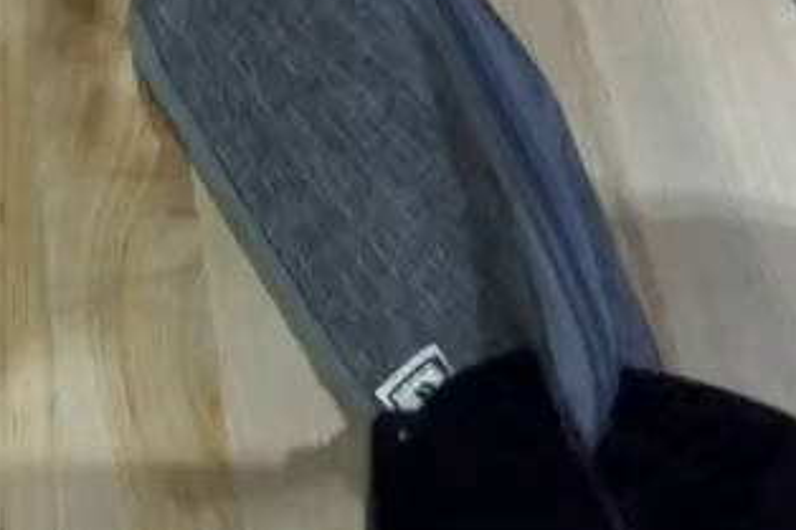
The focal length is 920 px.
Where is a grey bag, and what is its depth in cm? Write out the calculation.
Position in the image: (346, 82)
Edge pixels: (231, 223), (520, 49)
Size in pixels = sqrt((520 - 231)^2 + (223 - 49)^2) = 337 px
Physical size: about 8.1 cm
Distance = focal length * physical size / size in pixels = 920 * 8.1 / 337 = 22.1 cm
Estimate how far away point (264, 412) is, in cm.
26.5
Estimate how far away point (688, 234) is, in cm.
29.3
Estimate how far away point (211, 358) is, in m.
0.268
